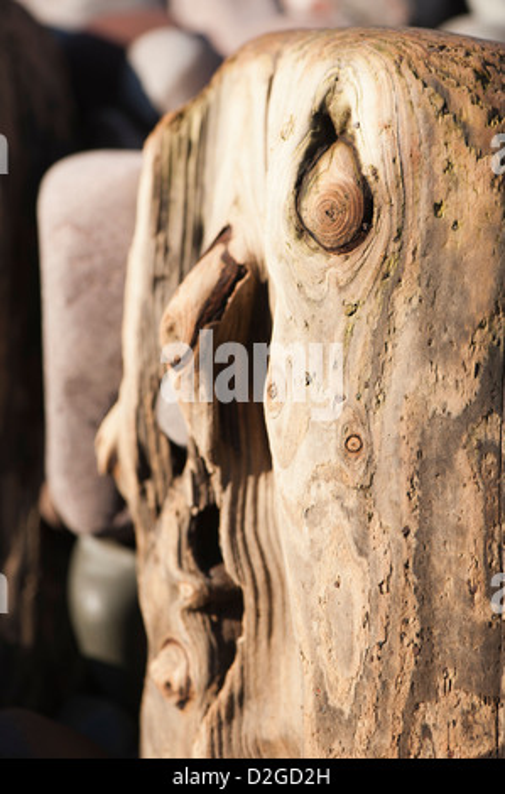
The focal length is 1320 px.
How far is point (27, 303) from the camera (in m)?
0.812
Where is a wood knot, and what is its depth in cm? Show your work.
Location: (333, 198)
Opposite edges: (330, 250), (338, 141)
Span in pixels = √((338 - 330)² + (250 - 141)²) = 109 px
Physical span ≈ 4.6 cm
Distance from the camera = focal length · physical span / span in pixels = 1320 · 4.6 / 109 = 55.7 cm
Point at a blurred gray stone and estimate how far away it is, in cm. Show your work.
Location: (83, 325)
Opposite edges: (76, 531), (93, 152)
Span in pixels = √((93 - 76)² + (531 - 152)²) = 379 px
Physical span ≈ 21.9 cm
Distance from the camera = focal length · physical span / span in pixels = 1320 · 21.9 / 379 = 76.3 cm
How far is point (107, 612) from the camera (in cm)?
82.8
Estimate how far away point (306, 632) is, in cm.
58.7
